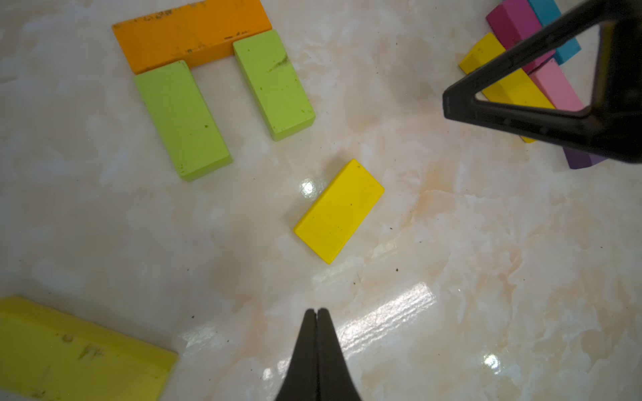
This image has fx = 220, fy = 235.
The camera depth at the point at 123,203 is 13 cm.
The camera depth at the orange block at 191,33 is 13 cm.
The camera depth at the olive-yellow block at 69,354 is 11 cm.
